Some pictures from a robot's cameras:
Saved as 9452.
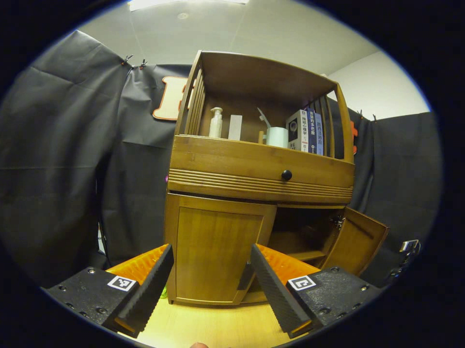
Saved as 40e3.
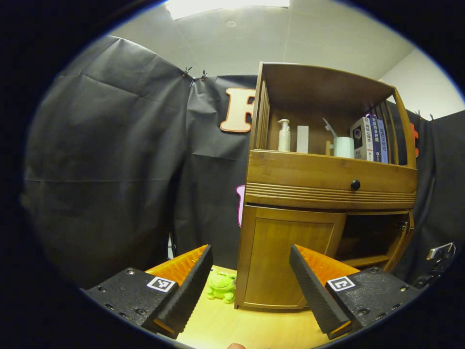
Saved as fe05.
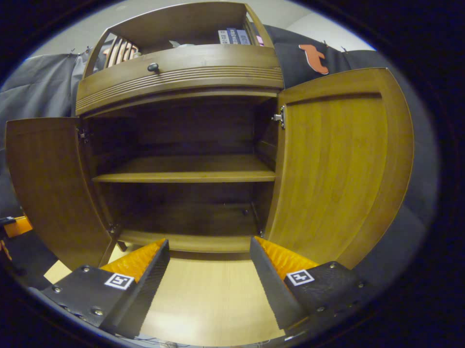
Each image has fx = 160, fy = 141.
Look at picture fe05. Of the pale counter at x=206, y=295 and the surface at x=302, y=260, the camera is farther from the pale counter at x=206, y=295.
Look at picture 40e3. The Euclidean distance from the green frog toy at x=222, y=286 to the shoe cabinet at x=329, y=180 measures 0.785 metres.
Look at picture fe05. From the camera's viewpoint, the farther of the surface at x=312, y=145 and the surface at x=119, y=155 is the surface at x=119, y=155.
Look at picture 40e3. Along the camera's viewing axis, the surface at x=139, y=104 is 0.527 metres out.
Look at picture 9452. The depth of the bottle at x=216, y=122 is 0.608 metres.
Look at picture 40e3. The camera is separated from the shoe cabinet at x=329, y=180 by 0.321 metres.
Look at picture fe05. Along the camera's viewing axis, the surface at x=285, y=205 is 0.303 metres out.
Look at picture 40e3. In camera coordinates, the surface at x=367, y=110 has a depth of 0.526 metres.
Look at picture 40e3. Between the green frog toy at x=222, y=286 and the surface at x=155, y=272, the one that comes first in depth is the surface at x=155, y=272.
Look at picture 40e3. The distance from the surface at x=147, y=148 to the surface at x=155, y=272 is 0.628 metres.
